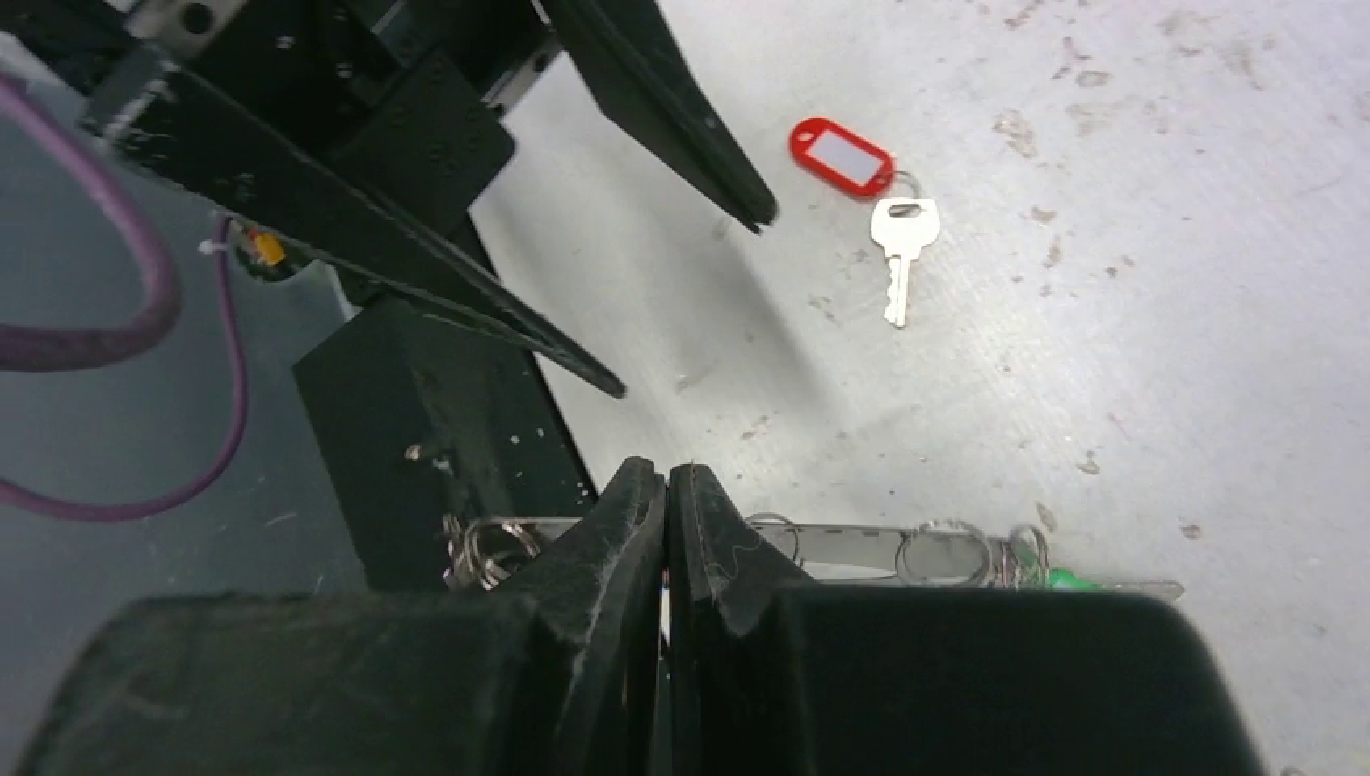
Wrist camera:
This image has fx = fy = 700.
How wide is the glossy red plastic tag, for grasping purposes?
Just about 2.3 centimetres.
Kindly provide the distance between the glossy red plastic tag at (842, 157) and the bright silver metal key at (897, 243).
I get 4.4 centimetres.
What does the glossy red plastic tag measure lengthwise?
Probably 4.9 centimetres.
